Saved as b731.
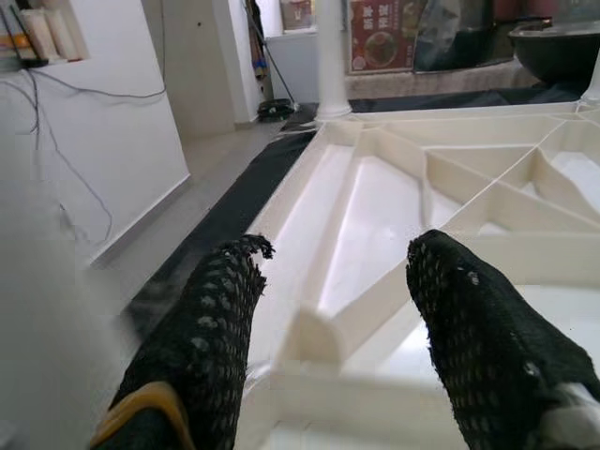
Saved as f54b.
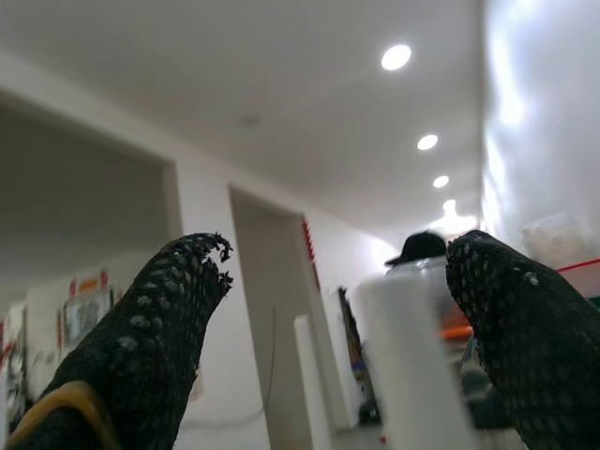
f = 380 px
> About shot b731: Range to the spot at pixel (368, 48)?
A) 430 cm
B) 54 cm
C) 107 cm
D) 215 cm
C
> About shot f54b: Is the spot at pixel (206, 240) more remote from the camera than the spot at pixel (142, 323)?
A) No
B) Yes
B
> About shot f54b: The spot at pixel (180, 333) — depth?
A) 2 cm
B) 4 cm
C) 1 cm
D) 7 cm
D
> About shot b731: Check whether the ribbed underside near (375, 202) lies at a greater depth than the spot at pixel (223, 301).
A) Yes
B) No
A
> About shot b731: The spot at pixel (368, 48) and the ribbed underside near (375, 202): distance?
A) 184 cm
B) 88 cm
B
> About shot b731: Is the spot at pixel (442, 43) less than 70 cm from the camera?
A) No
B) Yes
A
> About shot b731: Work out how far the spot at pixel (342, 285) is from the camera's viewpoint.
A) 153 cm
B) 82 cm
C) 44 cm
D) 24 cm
D
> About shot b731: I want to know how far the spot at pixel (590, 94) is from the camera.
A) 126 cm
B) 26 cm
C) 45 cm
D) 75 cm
C
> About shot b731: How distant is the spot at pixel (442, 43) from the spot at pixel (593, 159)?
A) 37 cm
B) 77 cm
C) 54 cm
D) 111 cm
B
